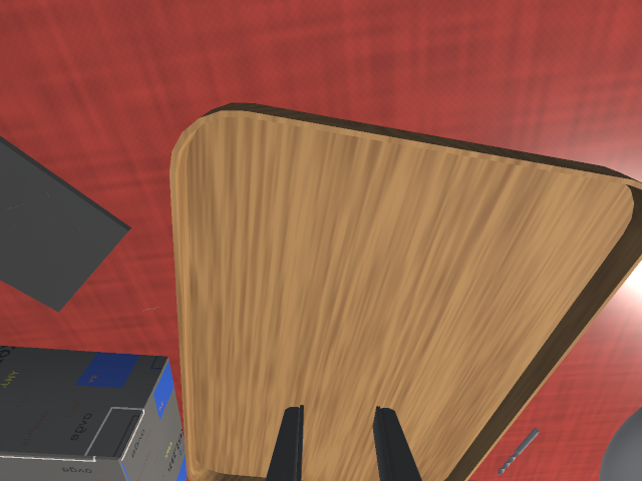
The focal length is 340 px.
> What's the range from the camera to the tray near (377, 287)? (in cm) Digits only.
17.6
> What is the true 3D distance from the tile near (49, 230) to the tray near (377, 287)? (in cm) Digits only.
15.8
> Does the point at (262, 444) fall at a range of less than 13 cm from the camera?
no
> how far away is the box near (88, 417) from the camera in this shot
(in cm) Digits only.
17.1
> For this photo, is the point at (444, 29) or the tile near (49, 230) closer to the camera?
point at (444, 29)
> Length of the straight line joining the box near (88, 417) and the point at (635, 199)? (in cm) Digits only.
27.4
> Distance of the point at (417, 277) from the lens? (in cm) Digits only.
17.3
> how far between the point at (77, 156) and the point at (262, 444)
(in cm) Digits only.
22.1
